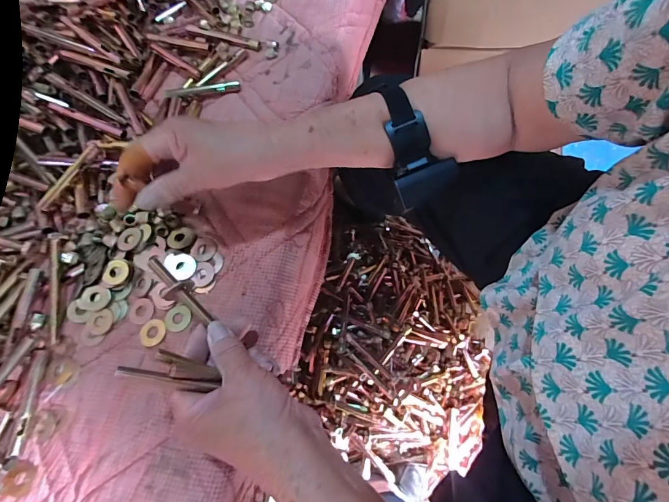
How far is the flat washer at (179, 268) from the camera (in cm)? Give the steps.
Edges: (162, 263), (196, 263)
Real size ~ 3.4 cm
Size in pixels = 196 - 162 = 34 px
Focal length ~ 360 px
Depth = focal length * real size / size in pixels = 360 * 3.4 / 34 = 36.0 cm
